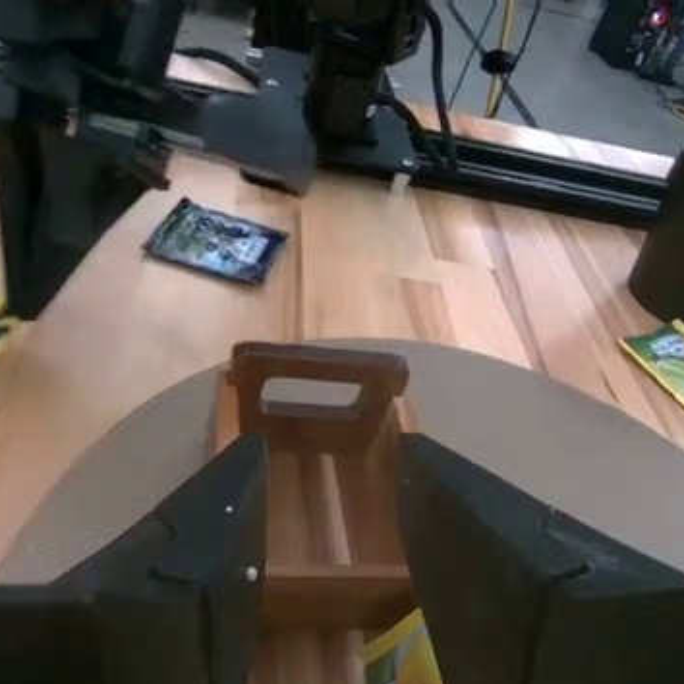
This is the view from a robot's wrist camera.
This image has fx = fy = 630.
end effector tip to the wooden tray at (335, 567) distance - 99 mm
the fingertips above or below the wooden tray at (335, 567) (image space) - above
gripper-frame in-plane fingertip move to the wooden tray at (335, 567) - right: 6 mm; down: 76 mm
